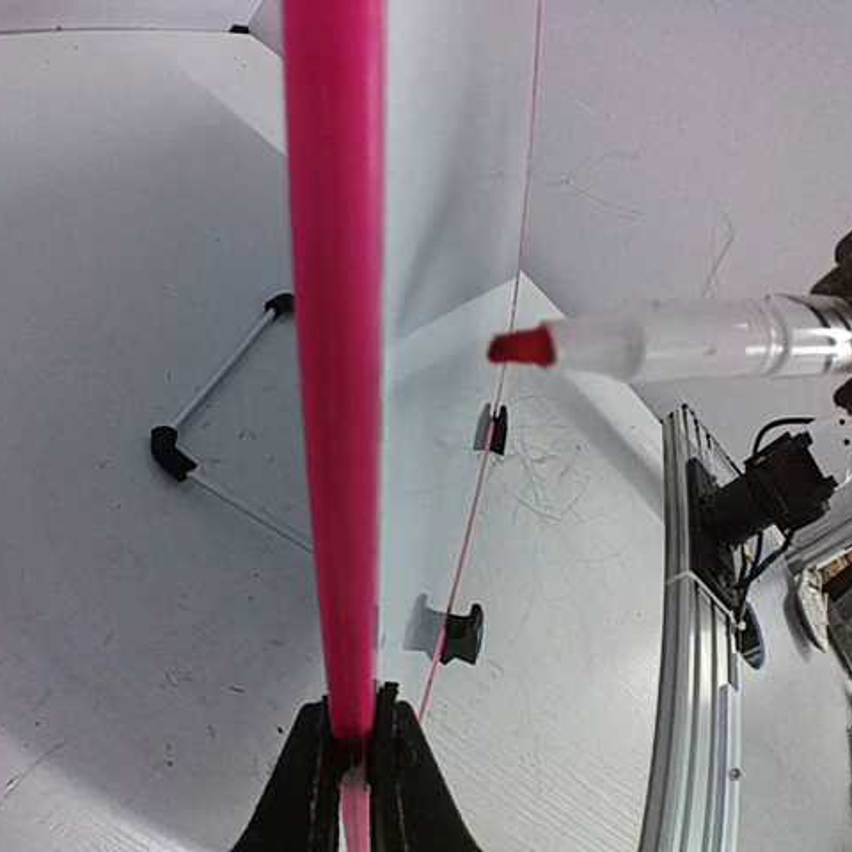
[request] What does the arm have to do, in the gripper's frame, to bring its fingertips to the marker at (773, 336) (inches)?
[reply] 1.6 in right; 2.8 in up; 0.5 in back
